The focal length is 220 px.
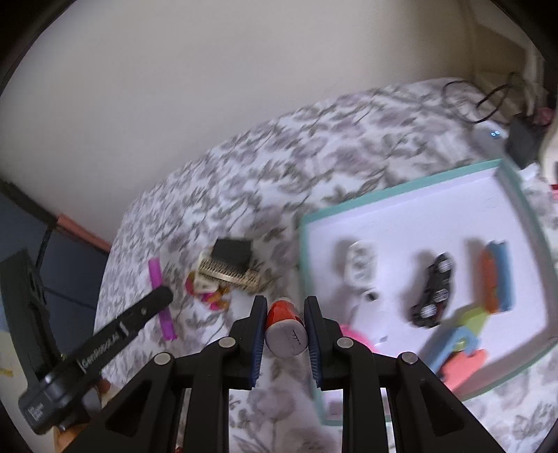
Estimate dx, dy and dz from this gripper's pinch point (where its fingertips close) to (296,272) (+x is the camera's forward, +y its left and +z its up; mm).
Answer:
(132, -15, 4)

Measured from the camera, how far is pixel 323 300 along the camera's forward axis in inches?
9.03

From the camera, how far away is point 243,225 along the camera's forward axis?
13.34 inches

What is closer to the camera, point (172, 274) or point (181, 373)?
point (181, 373)

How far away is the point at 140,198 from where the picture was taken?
70.6 cm

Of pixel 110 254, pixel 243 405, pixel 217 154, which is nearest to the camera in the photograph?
pixel 243 405

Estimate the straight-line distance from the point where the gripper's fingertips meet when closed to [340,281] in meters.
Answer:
0.117

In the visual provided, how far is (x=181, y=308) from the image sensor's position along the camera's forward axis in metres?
0.334

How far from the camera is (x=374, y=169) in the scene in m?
0.262

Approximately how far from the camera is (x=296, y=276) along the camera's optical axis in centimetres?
25.9

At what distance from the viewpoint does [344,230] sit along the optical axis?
0.250 metres

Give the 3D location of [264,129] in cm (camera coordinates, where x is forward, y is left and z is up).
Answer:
(43.9, 4.4, 26.8)

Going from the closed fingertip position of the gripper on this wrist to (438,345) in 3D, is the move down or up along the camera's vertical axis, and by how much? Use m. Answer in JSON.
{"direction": "down", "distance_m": 0.056}

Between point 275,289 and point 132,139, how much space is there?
0.671 meters

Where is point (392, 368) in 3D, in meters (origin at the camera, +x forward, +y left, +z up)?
(0.066, -0.043, -0.048)

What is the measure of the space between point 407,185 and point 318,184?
13.1 centimetres

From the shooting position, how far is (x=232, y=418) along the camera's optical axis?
0.211 metres

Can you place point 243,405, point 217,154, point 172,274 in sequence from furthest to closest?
point 217,154 > point 172,274 > point 243,405

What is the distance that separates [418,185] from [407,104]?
216mm

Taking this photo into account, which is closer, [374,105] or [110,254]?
[374,105]

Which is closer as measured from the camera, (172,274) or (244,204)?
(244,204)

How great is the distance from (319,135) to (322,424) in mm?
425

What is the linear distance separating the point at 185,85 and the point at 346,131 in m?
0.402

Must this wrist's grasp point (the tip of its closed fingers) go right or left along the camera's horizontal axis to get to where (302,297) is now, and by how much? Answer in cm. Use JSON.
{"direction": "right", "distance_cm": 2.1}

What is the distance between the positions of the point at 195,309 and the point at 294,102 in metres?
0.475

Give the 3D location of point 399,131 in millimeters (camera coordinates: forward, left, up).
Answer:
(265, -182, 179)

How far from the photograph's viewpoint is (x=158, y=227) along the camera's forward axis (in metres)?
0.501
